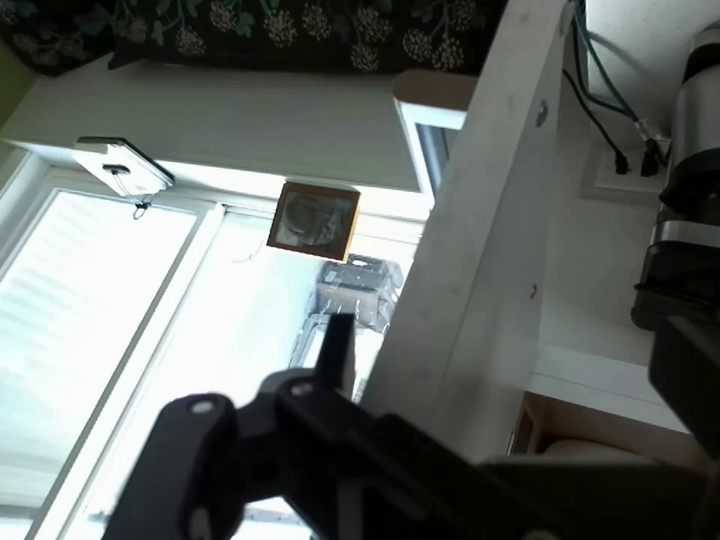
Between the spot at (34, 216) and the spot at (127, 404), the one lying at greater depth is the spot at (34, 216).
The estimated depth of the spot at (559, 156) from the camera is 39.6 inches.
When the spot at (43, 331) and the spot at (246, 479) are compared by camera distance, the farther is the spot at (43, 331).
